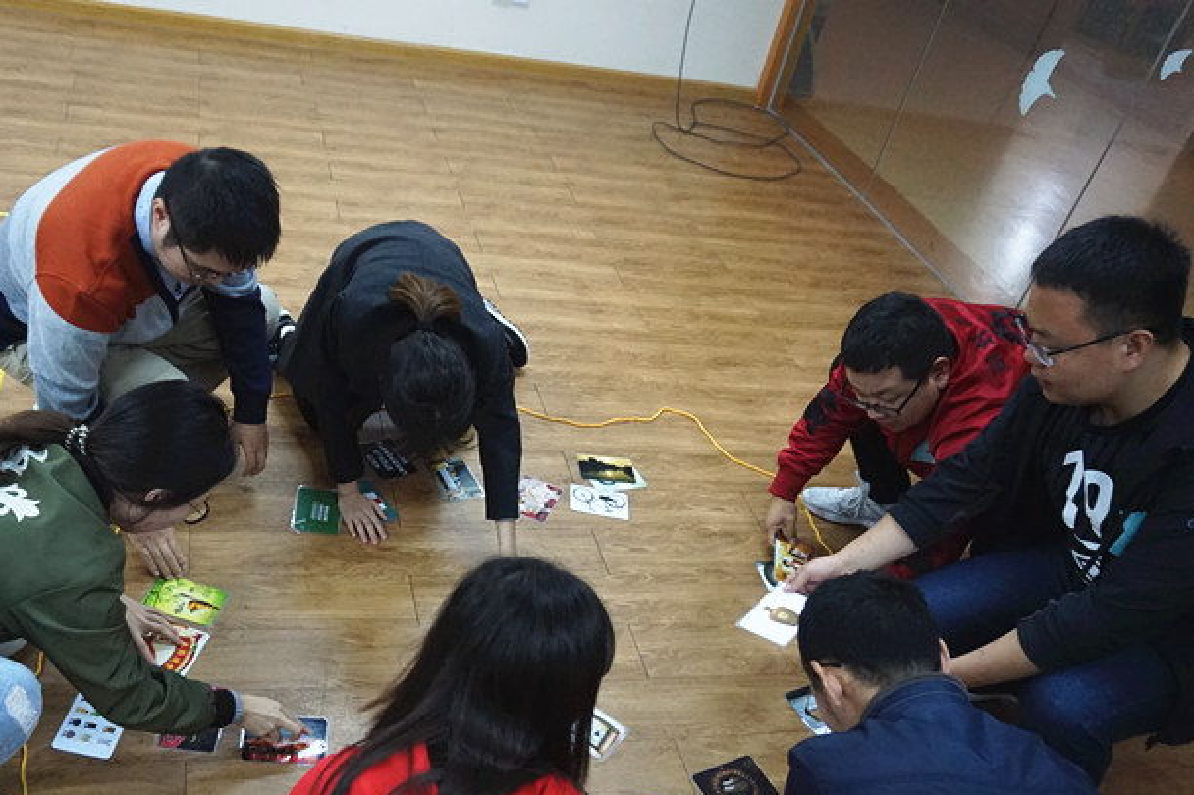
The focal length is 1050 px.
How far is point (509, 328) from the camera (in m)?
2.974
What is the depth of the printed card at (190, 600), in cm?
212.8
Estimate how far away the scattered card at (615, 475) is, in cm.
274.5
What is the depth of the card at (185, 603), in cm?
212.8
